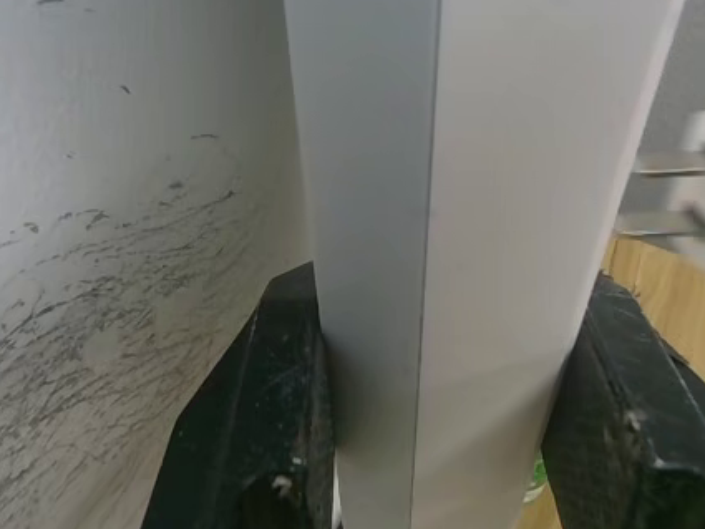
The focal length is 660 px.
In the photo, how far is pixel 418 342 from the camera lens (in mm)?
66

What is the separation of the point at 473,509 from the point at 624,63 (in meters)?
0.06

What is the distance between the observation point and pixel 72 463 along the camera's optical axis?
10.9cm

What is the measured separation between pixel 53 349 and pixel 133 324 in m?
0.01

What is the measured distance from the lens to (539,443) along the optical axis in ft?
0.26

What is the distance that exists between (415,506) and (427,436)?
1.6 centimetres

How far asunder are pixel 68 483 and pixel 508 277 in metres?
0.09

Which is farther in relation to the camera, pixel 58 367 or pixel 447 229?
pixel 58 367

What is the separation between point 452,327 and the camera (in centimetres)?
6.4

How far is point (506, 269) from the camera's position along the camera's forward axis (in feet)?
0.20

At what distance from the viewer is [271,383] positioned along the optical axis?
0.215 ft

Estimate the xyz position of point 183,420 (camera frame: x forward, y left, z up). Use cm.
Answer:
(6.5, 1.7, -1.5)

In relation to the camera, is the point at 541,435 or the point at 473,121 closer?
the point at 473,121

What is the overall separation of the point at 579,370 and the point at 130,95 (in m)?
0.06

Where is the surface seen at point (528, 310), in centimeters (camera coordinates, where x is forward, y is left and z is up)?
(6.4, -1.7, -0.4)

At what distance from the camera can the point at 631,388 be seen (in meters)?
0.06

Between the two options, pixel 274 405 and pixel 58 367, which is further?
pixel 58 367

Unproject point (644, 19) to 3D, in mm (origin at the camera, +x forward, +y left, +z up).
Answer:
(51, -23, 20)

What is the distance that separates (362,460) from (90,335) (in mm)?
45

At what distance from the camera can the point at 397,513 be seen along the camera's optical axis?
0.09 m

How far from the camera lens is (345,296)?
0.216ft
